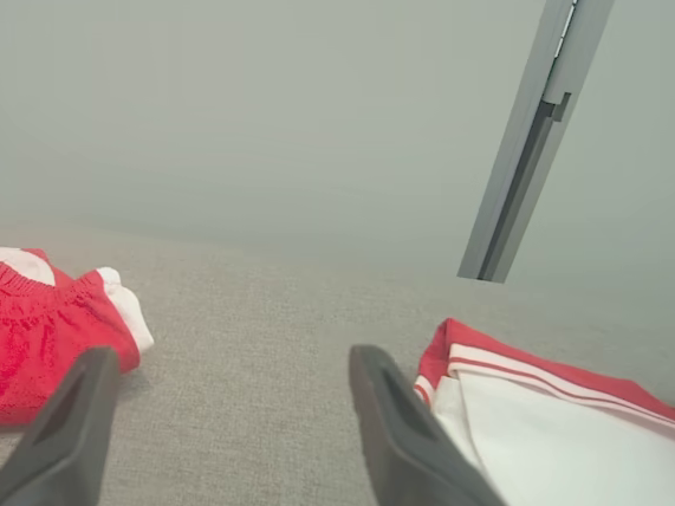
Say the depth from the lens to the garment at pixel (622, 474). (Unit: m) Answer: 0.267
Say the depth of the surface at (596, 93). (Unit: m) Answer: 0.762
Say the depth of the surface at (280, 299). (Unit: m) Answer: 0.404
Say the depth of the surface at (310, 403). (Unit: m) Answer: 0.296
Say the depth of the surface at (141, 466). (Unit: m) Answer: 0.235
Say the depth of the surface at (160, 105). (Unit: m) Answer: 0.727
